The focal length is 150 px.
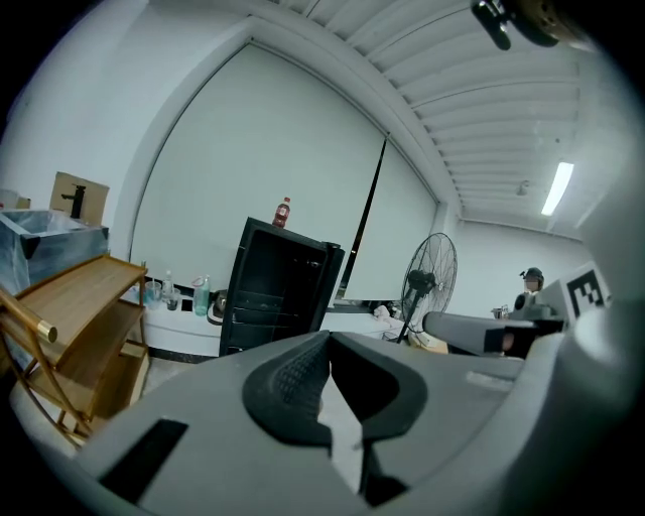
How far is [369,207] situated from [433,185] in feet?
5.267

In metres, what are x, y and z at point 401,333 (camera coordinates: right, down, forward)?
(0.649, 0.643, 1.133)

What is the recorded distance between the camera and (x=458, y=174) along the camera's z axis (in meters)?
1.829

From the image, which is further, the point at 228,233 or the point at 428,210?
the point at 428,210

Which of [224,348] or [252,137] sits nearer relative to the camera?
[224,348]

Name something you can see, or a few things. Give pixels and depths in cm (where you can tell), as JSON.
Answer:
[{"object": "fridge", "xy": [273, 293], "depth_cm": 89.6}, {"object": "person", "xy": [529, 289]}, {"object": "red bottle", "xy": [283, 213], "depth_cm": 68.8}]

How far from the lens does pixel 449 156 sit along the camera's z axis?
1.597 metres

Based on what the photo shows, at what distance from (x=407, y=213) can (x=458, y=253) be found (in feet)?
6.154

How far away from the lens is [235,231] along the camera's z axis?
3.095 ft

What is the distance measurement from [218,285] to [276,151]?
3.474 ft

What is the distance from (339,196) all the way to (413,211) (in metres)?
1.357

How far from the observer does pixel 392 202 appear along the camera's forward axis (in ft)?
5.570

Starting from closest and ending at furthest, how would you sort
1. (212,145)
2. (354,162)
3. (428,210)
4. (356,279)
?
1. (212,145)
2. (354,162)
3. (356,279)
4. (428,210)

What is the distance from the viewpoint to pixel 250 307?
0.822 metres

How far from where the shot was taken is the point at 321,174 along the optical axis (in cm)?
118.3

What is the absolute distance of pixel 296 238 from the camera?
1.925 feet

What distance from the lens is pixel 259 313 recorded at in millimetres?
871

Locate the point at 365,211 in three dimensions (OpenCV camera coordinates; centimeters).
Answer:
(41.7, -47.8, 150.7)
